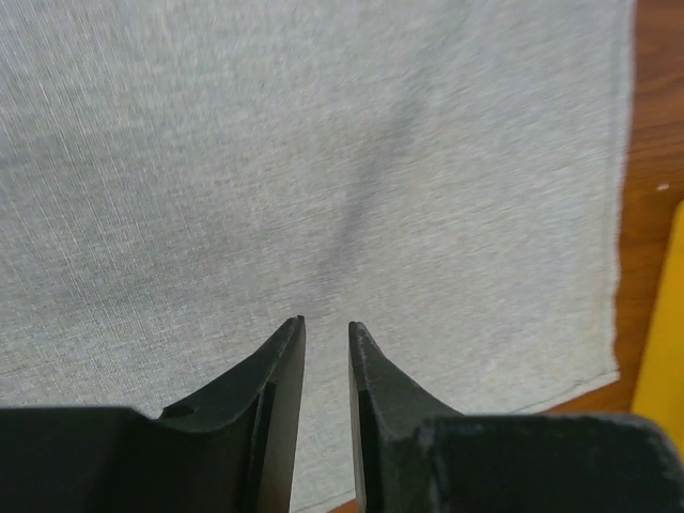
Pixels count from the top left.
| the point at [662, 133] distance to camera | 0.27m |
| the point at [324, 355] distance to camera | 0.23m |
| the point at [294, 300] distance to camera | 0.22m |
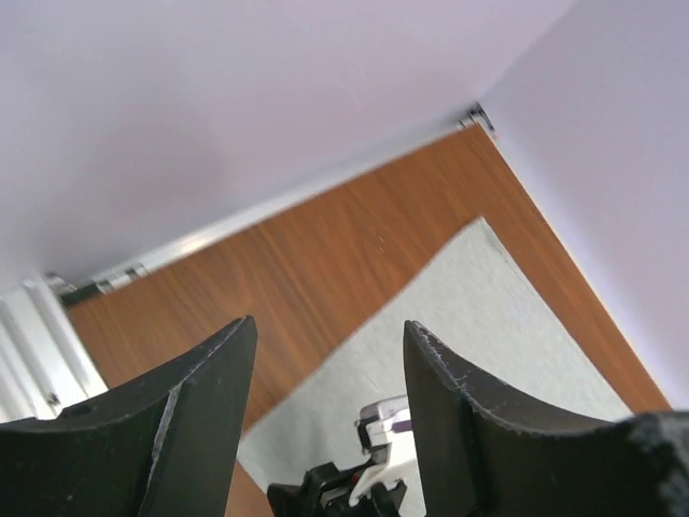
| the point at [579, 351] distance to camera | 0.68m |
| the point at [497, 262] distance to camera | 0.68m |
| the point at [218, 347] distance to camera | 0.11m |
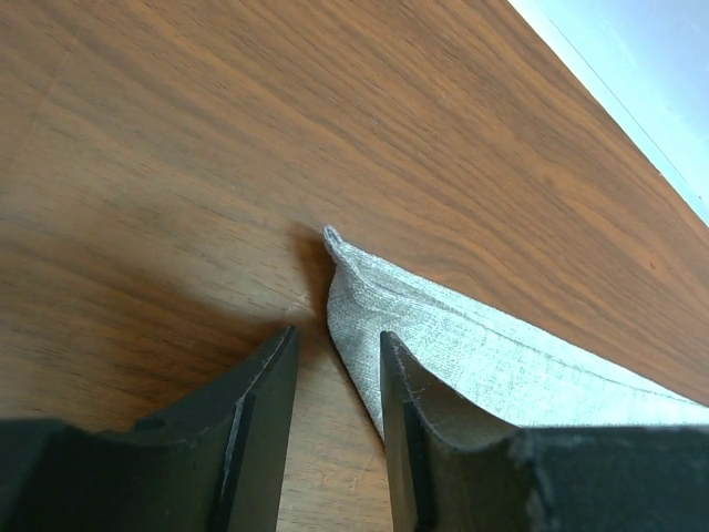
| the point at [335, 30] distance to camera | 0.16m |
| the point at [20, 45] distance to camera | 0.11m |
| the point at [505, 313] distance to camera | 0.21m |
